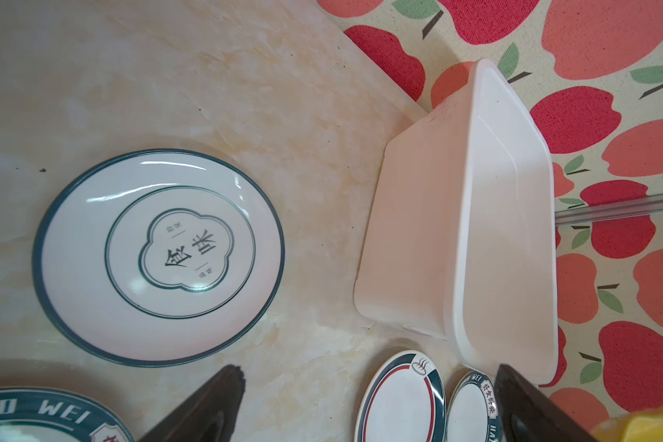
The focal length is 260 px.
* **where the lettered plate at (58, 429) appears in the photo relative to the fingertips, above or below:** Below
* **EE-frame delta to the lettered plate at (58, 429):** Left 220 mm, down 117 mm and forward 48 mm
